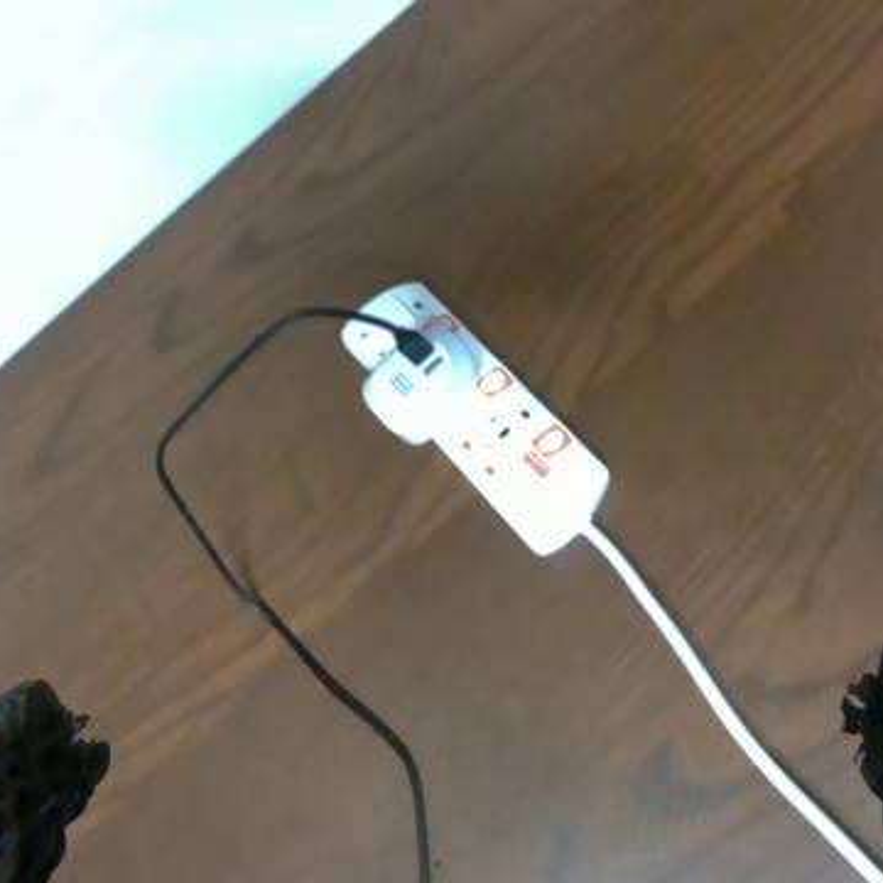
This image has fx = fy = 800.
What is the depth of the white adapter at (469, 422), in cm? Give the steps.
Real size ~ 6.7 cm
Endpoints: (442, 450), (516, 375)
Size in pixels = sqrt((516 - 442)**2 + (450 - 375)**2) = 105 px
Depth = focal length * real size / size in pixels = 800 * 6.7 / 105 = 51.0 cm
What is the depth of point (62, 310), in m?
0.652
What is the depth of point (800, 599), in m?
0.440
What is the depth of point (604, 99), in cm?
57.6
